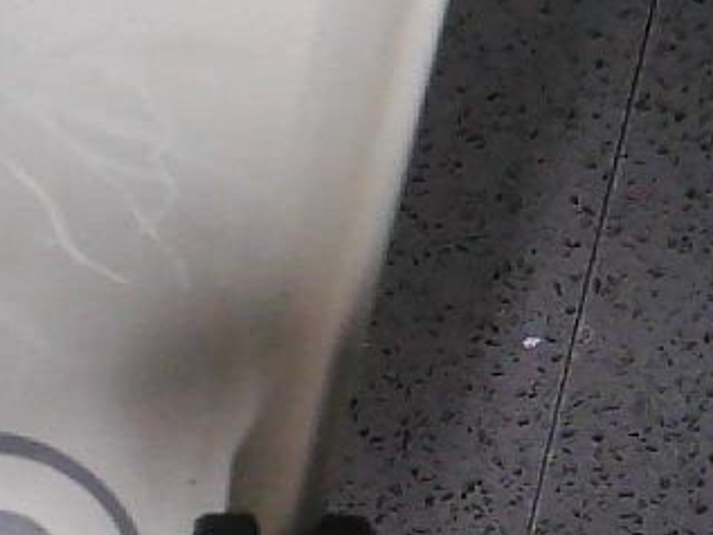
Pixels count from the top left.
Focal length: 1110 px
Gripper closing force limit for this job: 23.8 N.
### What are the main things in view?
A pale smooth surface, a floor, and dark gripper tips

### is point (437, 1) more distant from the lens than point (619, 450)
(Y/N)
N

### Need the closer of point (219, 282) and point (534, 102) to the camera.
point (219, 282)

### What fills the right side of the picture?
It is a dark grey speckled floor with a thin seam running through it.

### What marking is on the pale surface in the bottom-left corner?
A grey ring, partly in view

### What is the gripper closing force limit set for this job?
23.8 N

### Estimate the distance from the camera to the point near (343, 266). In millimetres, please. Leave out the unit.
138

